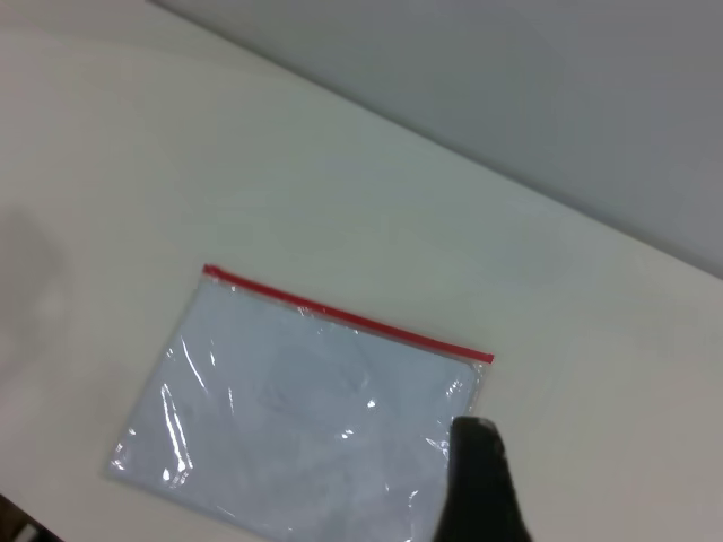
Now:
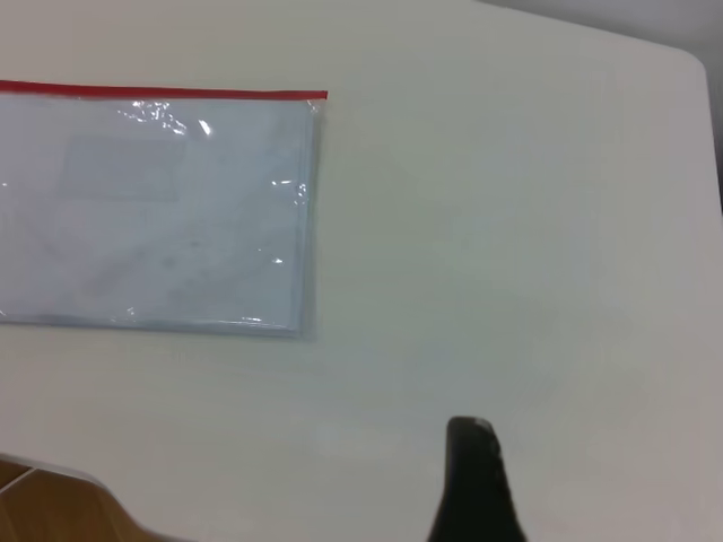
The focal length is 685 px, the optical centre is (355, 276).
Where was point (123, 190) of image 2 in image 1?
[302, 410]
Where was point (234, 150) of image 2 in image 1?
[398, 394]
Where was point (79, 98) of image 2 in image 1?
[294, 311]
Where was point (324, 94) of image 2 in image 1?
[490, 358]
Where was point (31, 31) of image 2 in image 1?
[275, 235]
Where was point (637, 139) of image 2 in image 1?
out of view
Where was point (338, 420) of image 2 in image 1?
out of view
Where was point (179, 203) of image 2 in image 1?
[340, 435]
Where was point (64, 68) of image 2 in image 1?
[290, 279]
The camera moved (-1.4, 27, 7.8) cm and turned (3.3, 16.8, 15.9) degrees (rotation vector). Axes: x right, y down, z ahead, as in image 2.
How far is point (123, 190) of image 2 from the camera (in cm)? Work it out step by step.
In image 1: (302, 410)
Lens distortion: small
With the camera's turn undone = (302, 410) rotated by (-3.3, -16.8, -15.9) degrees = (138, 500)
Parallax in y = 500 − 190 = 310 px
Pixels from centre = 500 − 276 = 224 px
Depth = (focal length × move down − pixels from centre × move ahead) ÷ parallax = (685 × 27 − 224 × 7.8) ÷ 310 = (18495 − 1747.2) ÷ 310 = 16747.8 ÷ 310 = 54.0 cm
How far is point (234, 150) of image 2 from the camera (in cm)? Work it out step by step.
In image 1: (398, 394)
Lens distortion: small
With the camera's turn undone = (398, 394) rotated by (-3.3, -16.8, -15.9) degrees = (234, 449)
Parallax in y = 449 − 150 = 299 px
Pixels from centre = 449 − 276 = 173 px
Depth = (focal length × move down − pixels from centre × move ahead) ÷ parallax = (685 × 27 − 173 × 7.8) ÷ 299 = (18495 − 1349.4) ÷ 299 = 17145.6 ÷ 299 = 57.3 cm
